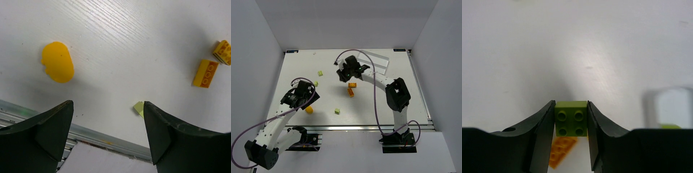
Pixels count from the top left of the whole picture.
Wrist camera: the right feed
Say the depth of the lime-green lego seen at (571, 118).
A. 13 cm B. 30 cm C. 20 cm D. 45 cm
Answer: A. 13 cm
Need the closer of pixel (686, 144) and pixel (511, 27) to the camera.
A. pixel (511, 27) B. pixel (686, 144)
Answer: B. pixel (686, 144)
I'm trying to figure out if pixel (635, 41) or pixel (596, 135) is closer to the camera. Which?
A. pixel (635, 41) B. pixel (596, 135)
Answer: B. pixel (596, 135)
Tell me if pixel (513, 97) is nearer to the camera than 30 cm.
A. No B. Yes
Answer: B. Yes
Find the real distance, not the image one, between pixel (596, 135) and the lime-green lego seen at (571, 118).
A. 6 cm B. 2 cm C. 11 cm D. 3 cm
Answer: A. 6 cm
